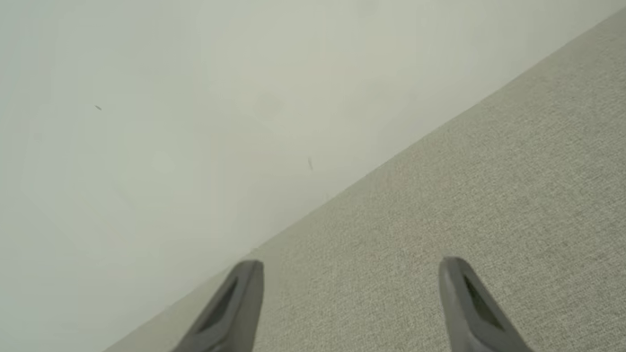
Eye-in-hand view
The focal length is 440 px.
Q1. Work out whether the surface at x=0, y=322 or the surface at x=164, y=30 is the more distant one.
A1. The surface at x=0, y=322.

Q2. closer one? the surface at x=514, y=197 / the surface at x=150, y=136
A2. The surface at x=514, y=197.

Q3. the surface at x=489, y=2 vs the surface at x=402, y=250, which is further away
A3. The surface at x=489, y=2.

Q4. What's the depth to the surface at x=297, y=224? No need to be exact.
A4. About 20in.

